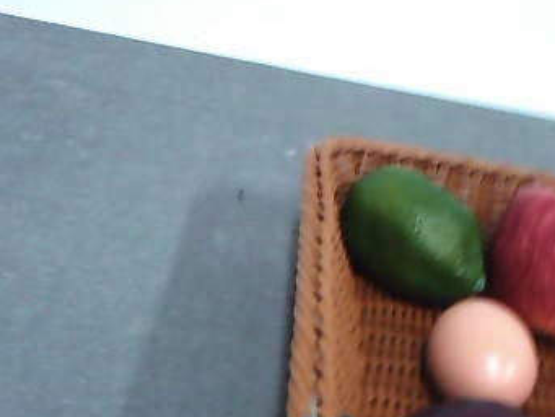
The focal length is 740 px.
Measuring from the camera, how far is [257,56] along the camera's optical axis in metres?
0.733

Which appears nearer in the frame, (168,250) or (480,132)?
(168,250)

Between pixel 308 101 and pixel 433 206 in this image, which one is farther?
pixel 308 101

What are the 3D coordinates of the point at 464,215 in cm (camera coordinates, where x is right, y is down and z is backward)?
(9.3, 0.3, -36.1)

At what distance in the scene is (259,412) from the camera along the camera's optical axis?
30.4 cm

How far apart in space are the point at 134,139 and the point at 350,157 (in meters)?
0.184

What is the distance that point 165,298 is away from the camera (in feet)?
1.202

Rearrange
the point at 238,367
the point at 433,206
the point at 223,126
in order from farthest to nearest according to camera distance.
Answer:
the point at 223,126
the point at 433,206
the point at 238,367

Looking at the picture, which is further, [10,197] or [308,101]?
[308,101]

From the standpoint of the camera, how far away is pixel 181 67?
0.684m

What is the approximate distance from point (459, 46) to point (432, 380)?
1.583ft

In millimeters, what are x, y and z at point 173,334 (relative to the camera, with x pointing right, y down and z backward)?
(-48, 58, -342)

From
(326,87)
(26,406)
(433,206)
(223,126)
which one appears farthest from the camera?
(326,87)

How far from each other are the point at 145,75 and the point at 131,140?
140 millimetres

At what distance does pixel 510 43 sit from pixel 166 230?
0.438 metres

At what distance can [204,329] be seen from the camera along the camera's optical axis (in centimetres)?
34.8

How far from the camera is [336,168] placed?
0.401 m

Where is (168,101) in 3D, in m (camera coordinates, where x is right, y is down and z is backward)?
(-0.086, -0.084, -0.605)

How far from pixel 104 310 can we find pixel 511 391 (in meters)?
0.188

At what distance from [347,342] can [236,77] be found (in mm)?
430

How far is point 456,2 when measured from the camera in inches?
27.35

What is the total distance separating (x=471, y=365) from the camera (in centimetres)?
28.3

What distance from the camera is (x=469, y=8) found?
69.6 centimetres
